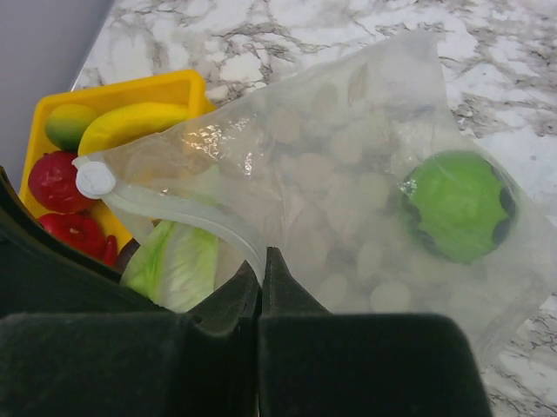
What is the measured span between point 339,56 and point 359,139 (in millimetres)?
104

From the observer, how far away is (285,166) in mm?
340

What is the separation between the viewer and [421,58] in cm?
33.3

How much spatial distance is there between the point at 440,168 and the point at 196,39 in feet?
1.129

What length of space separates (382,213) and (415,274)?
0.061 meters

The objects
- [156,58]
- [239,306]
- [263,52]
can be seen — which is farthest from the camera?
[156,58]

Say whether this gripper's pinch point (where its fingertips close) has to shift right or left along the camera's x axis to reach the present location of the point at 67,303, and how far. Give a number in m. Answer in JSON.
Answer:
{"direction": "left", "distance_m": 0.086}

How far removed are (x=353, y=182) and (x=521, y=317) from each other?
0.580 feet

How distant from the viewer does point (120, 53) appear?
48.6 centimetres

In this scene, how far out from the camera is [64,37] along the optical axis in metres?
0.519

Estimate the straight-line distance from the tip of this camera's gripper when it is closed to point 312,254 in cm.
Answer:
18.1

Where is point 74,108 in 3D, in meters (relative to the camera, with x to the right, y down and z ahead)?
(-0.248, -0.123, 0.406)

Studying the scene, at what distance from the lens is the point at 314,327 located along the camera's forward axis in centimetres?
3.3

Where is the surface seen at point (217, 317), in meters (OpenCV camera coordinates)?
(-0.014, 0.024, 0.075)

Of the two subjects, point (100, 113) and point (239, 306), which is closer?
point (239, 306)

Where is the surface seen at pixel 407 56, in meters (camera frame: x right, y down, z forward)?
(0.126, -0.153, 0.338)

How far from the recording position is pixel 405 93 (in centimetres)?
32.6

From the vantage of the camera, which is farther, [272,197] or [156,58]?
[156,58]

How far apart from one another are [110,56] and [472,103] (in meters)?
0.478

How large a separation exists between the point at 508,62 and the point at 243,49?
0.920 ft

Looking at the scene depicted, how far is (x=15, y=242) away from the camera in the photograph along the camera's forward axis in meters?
0.134

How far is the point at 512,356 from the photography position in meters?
0.267

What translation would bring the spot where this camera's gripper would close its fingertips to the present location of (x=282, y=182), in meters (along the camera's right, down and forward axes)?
(0.008, -0.048, 0.188)

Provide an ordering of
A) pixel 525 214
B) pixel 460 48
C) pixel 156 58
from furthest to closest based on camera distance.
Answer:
pixel 156 58
pixel 460 48
pixel 525 214

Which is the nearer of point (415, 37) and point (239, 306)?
point (239, 306)

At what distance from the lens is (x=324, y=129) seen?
340 mm

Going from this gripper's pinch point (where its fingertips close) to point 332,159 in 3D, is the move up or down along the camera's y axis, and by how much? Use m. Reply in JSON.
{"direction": "up", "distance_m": 0.070}
